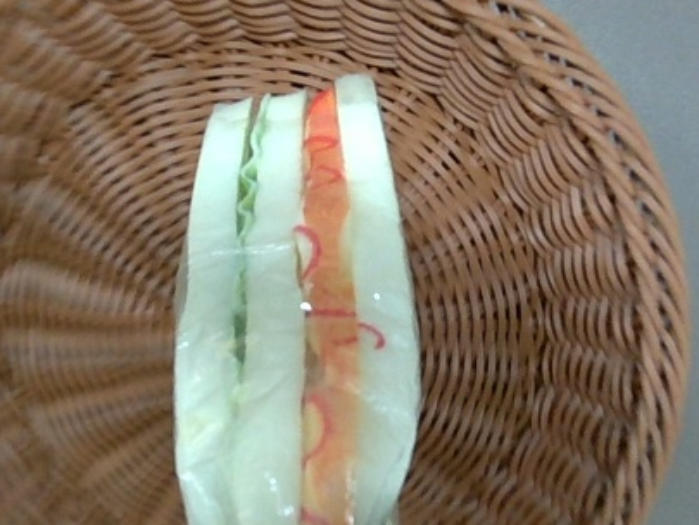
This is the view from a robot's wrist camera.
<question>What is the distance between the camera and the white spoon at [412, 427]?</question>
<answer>Not in the image.</answer>
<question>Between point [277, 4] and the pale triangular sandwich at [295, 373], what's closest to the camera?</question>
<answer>The pale triangular sandwich at [295, 373].</answer>
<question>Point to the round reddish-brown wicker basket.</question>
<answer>[0, 303]</answer>
